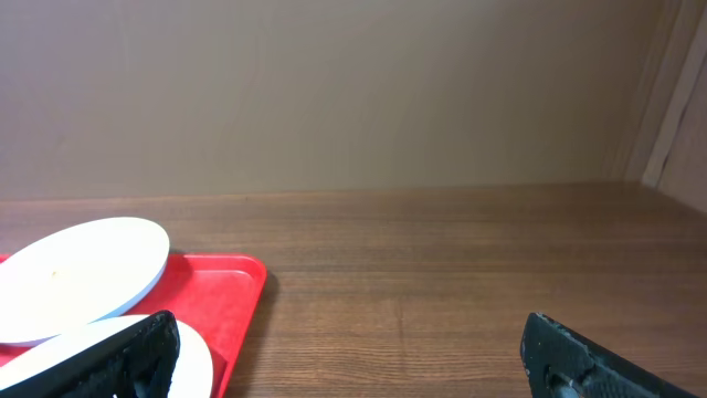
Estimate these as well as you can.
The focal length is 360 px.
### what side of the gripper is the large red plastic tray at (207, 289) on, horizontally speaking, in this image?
left

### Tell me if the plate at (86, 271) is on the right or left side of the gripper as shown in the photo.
left

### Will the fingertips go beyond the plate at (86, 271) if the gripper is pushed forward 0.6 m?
yes

